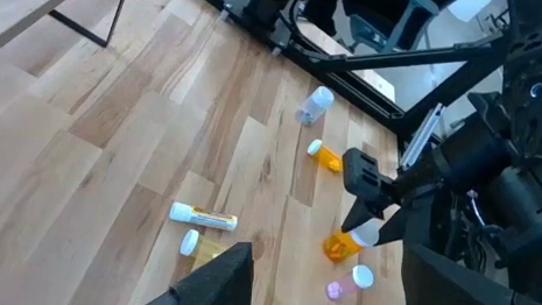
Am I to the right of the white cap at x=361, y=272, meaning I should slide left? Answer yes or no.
No

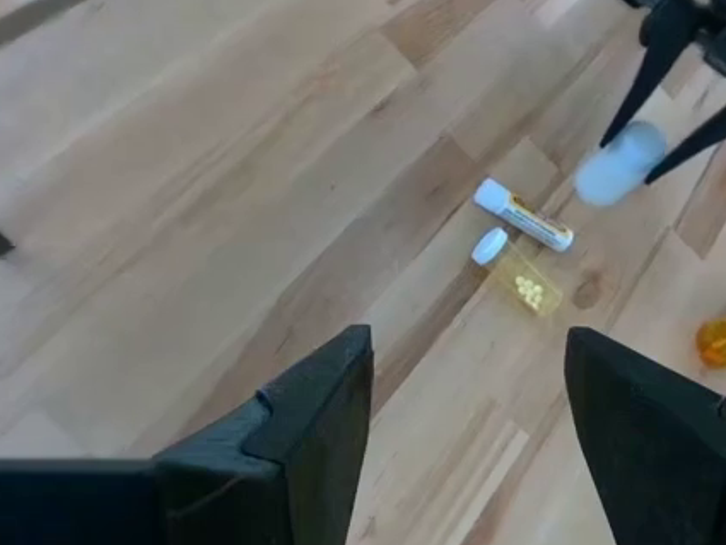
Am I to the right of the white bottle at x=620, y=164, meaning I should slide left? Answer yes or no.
No

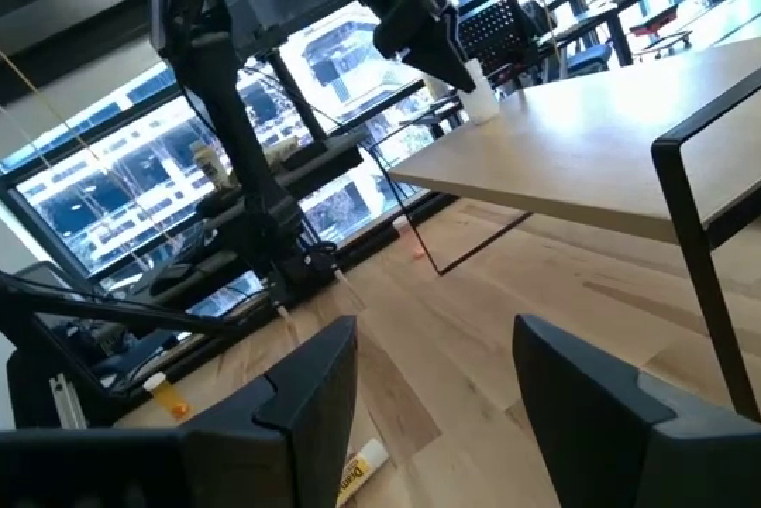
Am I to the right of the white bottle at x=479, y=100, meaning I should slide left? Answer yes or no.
No

